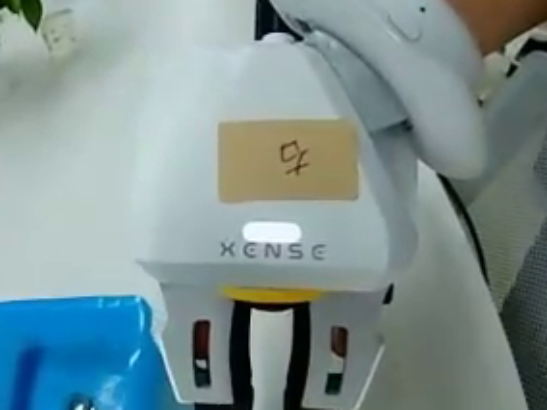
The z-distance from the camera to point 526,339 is 27 cm.
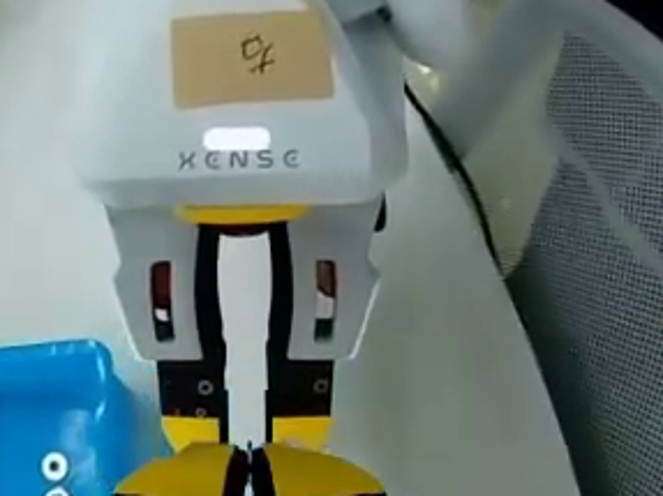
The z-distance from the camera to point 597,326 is 29 cm.
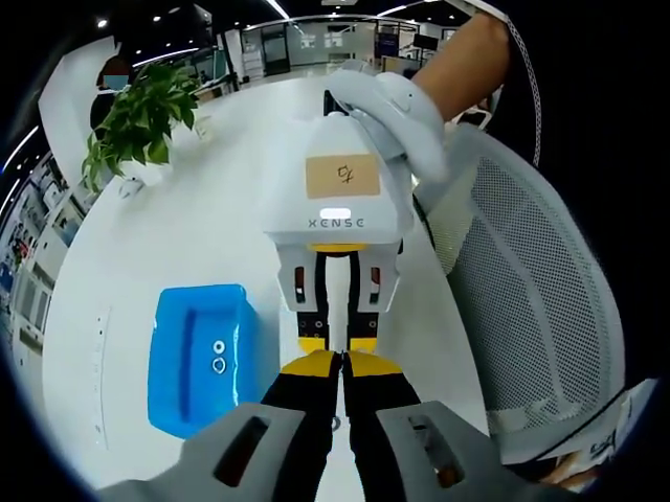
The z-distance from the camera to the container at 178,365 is 19 cm.
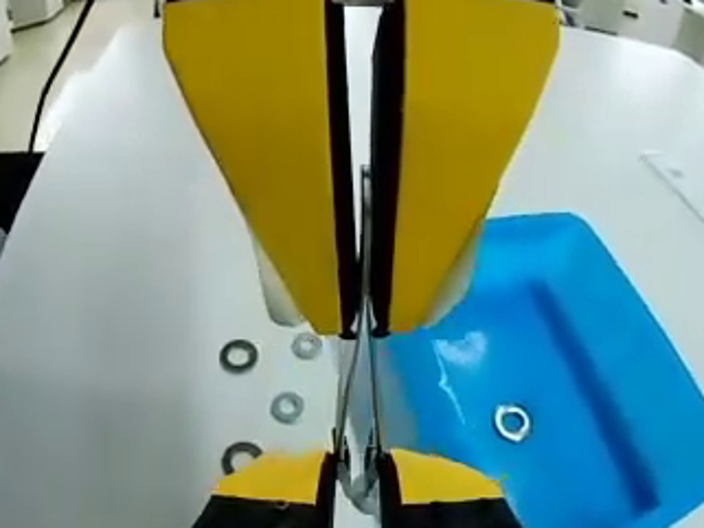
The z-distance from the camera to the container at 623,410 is 20 cm.
